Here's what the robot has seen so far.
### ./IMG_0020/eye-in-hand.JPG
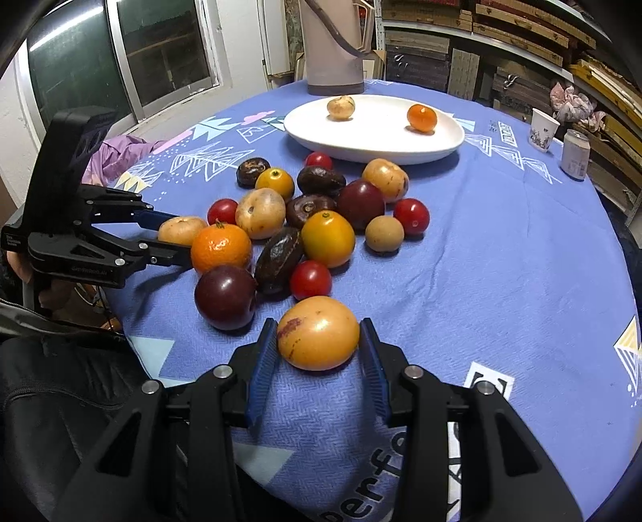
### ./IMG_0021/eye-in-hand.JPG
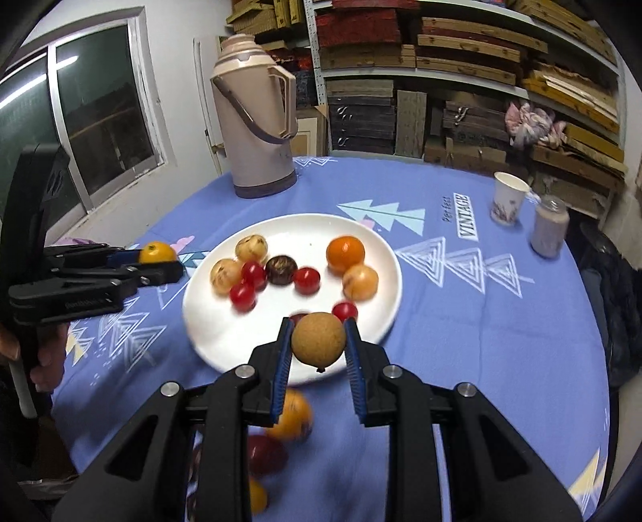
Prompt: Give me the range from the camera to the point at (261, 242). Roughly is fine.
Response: around 32 cm

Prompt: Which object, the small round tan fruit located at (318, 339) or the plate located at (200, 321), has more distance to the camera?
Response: the plate

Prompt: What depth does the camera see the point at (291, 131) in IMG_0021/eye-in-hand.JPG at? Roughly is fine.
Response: around 48 cm

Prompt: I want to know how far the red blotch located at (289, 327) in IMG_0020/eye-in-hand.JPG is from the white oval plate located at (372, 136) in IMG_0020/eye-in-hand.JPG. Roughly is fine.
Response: around 30 cm

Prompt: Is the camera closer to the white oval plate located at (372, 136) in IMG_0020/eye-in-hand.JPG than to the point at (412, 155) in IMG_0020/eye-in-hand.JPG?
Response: no

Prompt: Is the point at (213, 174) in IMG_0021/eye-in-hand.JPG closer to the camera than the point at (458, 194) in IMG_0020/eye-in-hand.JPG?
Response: no

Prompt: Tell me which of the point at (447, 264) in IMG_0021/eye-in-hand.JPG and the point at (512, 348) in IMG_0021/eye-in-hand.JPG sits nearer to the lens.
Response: the point at (512, 348) in IMG_0021/eye-in-hand.JPG

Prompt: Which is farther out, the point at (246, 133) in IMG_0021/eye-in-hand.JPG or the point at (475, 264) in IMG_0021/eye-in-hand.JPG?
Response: the point at (246, 133) in IMG_0021/eye-in-hand.JPG

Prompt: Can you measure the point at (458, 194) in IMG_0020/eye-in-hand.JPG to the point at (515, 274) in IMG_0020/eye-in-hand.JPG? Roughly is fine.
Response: around 11 cm

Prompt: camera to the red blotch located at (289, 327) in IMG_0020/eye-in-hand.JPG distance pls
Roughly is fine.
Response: around 11 cm

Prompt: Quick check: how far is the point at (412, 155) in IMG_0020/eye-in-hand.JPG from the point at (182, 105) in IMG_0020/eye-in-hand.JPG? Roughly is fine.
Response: around 142 cm

